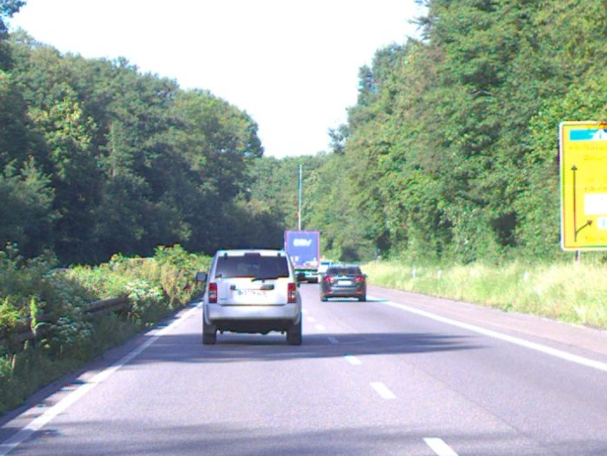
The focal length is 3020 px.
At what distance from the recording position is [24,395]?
30.6 meters

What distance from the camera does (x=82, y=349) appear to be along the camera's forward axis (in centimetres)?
4303

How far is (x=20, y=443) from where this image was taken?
24684mm

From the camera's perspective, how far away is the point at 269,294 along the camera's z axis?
54170 millimetres

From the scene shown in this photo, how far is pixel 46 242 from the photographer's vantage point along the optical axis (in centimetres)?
4436

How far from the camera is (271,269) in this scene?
5428cm

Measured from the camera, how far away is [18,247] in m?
43.8

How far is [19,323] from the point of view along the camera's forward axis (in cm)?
3377
